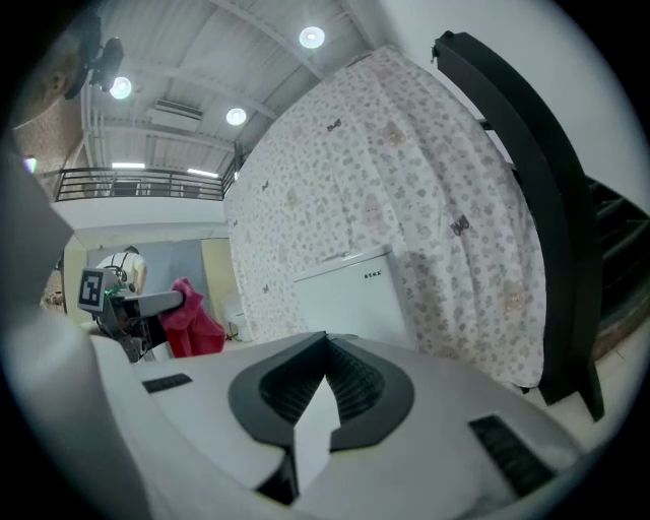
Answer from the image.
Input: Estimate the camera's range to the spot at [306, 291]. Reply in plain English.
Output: Maybe 52.8 cm.
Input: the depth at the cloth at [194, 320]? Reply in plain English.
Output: Approximately 19.5 cm.
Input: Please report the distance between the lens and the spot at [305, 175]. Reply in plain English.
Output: 77.6 cm from the camera.
